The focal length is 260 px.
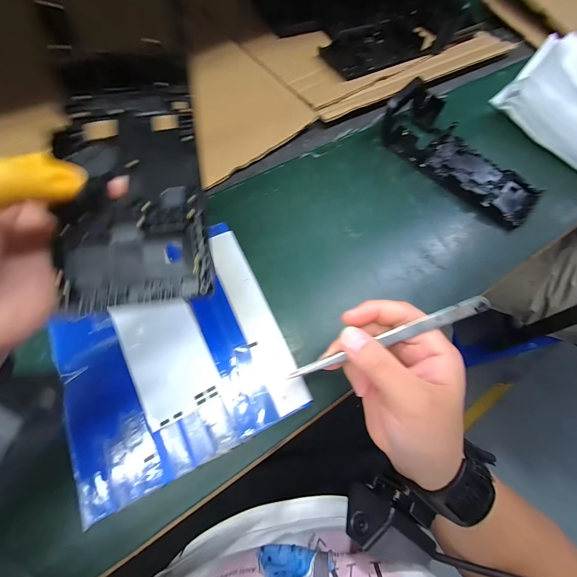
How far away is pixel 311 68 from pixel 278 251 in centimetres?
30.6

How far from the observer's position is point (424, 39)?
1.285 feet

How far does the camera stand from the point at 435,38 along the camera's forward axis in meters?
0.395

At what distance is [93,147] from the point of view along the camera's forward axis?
152mm

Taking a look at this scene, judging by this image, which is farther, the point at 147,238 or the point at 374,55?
the point at 374,55

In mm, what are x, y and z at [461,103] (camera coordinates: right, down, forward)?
(259, -276, 387)

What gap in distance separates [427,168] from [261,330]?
0.301m

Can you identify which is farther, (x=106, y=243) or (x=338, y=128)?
(x=338, y=128)

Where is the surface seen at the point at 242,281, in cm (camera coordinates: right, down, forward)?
(-4.7, -0.7, 26.5)

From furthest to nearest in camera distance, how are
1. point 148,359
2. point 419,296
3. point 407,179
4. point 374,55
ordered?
point 374,55 > point 407,179 > point 419,296 > point 148,359

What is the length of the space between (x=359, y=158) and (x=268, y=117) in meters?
0.130

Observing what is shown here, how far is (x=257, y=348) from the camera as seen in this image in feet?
0.795

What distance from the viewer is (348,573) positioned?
0.176 m

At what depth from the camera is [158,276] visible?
13.5 centimetres

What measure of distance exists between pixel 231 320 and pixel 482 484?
215 mm

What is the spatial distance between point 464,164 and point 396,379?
33.9 centimetres

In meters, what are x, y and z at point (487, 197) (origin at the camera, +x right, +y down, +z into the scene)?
(0.248, -0.114, 0.322)

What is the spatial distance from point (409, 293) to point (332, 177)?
17.1cm

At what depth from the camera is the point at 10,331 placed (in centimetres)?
12.2

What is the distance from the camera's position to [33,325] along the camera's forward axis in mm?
128

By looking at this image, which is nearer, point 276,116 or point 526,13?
point 276,116

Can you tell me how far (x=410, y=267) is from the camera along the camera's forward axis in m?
0.293

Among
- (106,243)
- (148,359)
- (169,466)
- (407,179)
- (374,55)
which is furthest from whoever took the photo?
(374,55)
